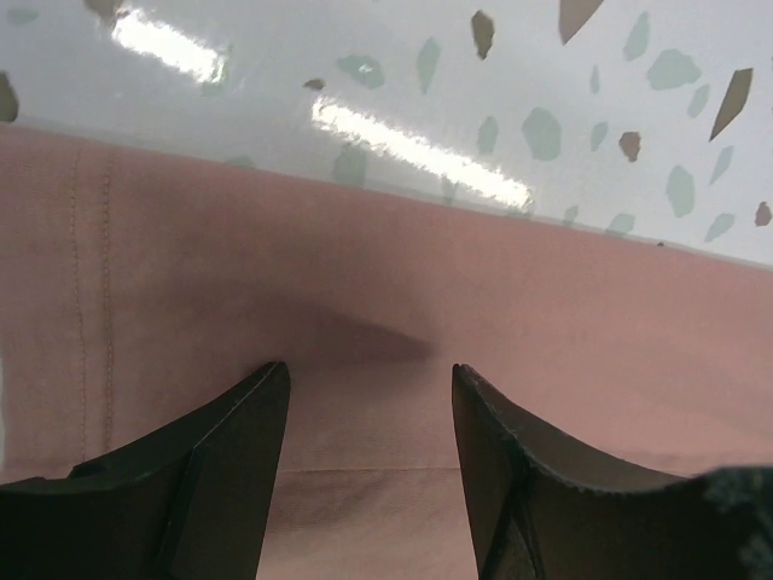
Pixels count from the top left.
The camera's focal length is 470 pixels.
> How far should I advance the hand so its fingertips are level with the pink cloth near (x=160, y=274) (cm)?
The pink cloth near (x=160, y=274) is 1.2 cm ahead.
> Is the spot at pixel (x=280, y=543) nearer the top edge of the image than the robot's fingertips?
No.
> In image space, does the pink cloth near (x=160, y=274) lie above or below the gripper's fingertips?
In the photo, the pink cloth near (x=160, y=274) is above the gripper's fingertips.
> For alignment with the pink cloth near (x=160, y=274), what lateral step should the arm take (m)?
Something like 0.058 m left.
